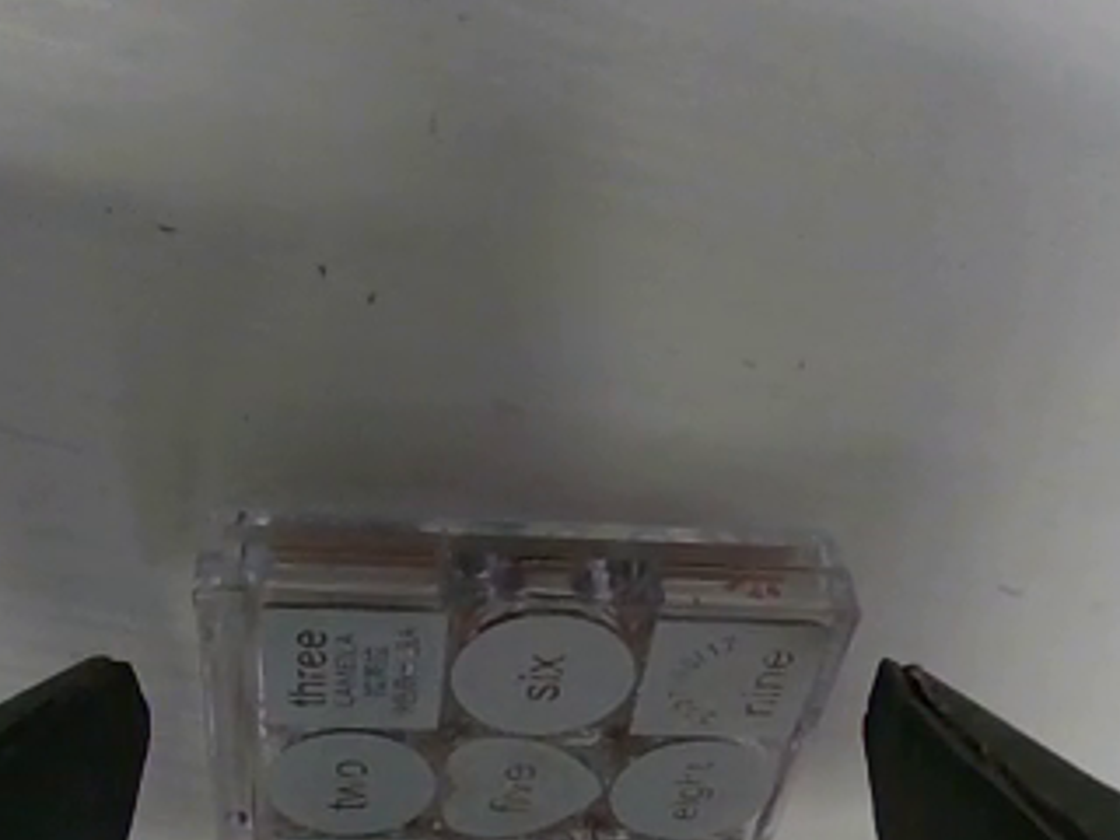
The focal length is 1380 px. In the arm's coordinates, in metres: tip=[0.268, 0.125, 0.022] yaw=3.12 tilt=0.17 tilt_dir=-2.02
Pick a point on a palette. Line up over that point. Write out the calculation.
Palette: at (484, 722)
Where the gripper would land: (502, 678)
Offset right in the image ≈ -0.002 m
Offset up in the image ≈ -0.008 m
Image right, in the arm's axes = (cos(yaw), sin(yaw)) = (cos(3.12), sin(3.12)) = (-1.000, 0.022)
Image up, in the arm's axes = (-sin(yaw), cos(yaw)) = (-0.022, -1.000)
Move = offset right * image right + offset up * image up = -0.002 * (-1.000, 0.022) + (-0.008) * (-0.022, -1.000) = (0.002, 0.008) m
Goal = tip + move = (0.268, 0.125) + (0.002, 0.008) = (0.270, 0.133) m
Distance to move = sqrt(0.002^2 + 0.008^2) = 0.008 m
Lined up before moving (within 0.02 m)? 0.008 < 0.02, so yes
